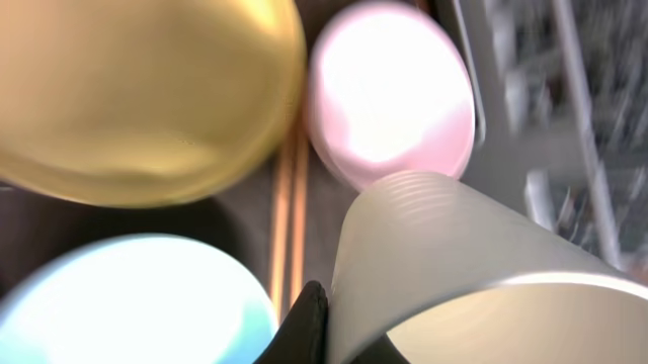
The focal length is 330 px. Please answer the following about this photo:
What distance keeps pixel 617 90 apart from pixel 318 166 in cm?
36.8

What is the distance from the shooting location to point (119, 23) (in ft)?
0.612

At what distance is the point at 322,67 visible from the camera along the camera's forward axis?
0.598 ft

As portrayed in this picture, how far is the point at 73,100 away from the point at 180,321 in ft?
0.447

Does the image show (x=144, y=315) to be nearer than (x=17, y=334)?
No

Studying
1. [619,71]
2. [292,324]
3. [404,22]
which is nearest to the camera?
[292,324]

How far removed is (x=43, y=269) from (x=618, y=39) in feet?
1.823

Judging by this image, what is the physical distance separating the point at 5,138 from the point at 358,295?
7.87 inches

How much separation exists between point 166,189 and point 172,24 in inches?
3.94

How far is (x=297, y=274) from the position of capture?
0.222 m

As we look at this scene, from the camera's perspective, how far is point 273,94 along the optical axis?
0.218 meters

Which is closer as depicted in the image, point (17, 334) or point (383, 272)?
point (383, 272)

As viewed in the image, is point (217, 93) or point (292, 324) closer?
point (292, 324)

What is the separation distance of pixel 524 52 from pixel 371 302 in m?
0.223

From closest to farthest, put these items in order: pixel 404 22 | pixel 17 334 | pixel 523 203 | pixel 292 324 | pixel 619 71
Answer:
1. pixel 292 324
2. pixel 17 334
3. pixel 404 22
4. pixel 523 203
5. pixel 619 71

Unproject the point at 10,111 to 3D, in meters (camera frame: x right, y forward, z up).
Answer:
(-0.161, 0.166, 0.036)

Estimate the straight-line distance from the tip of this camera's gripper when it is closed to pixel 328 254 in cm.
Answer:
13.9

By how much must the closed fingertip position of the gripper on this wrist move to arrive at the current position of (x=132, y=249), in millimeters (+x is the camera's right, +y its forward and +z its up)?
(-96, 67, 0)

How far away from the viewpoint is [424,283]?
0.203ft

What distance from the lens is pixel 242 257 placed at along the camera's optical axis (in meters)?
0.211

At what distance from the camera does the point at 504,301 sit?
0.107 m

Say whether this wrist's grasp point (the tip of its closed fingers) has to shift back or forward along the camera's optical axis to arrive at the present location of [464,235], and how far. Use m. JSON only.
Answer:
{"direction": "back", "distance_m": 0.022}

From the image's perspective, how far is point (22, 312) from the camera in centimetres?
13.7

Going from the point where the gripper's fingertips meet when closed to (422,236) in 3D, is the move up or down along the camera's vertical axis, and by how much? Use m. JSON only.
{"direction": "up", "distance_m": 0.021}

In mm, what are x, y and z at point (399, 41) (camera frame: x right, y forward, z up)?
(49, 222, 96)

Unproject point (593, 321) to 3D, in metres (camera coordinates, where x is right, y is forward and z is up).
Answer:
(0.072, 0.087, -0.037)

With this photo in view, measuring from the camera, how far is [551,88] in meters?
0.207
